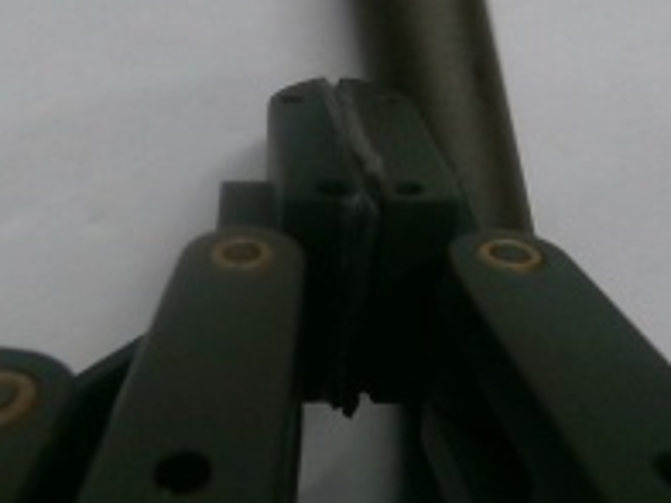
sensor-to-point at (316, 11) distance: 0.11 meters
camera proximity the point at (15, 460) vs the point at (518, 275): the point at (15, 460)
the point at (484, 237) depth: 0.08 meters
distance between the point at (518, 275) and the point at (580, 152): 0.05 meters
